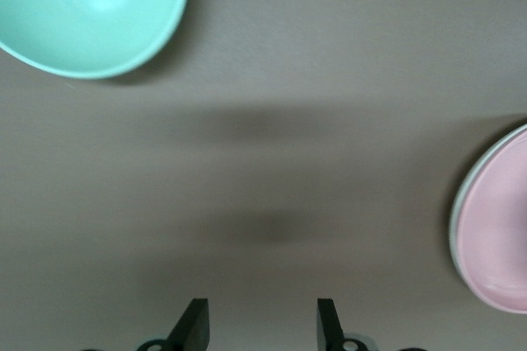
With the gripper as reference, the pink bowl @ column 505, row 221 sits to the right.
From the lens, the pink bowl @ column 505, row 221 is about 32.4 centimeters away.
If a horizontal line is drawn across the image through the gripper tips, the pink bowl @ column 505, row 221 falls above it.
